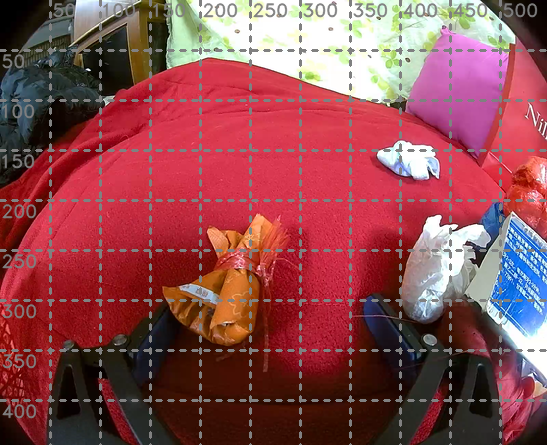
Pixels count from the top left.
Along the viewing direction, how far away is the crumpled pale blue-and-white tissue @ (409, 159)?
6.4 inches
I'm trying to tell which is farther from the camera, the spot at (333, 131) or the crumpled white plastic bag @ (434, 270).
The spot at (333, 131)
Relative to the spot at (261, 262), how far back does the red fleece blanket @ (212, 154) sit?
3.9 inches
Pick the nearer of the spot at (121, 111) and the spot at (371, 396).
The spot at (371, 396)
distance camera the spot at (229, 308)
3.2 inches
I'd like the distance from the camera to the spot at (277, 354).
3.3 inches
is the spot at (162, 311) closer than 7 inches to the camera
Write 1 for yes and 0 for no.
1
